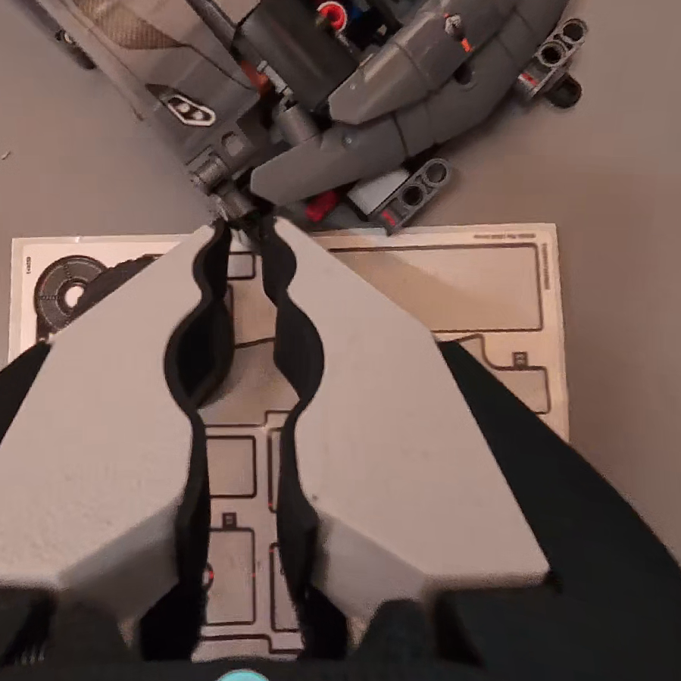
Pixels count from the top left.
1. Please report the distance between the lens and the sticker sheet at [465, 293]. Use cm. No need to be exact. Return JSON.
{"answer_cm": 17}
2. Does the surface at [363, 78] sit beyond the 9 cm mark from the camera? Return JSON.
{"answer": true}
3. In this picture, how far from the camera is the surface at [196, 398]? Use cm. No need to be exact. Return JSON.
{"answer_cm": 16}
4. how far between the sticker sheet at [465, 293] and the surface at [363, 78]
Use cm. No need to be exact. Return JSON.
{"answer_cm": 7}
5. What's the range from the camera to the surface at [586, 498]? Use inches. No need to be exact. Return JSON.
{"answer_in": 3}
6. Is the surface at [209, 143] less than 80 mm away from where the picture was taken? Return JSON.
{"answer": false}
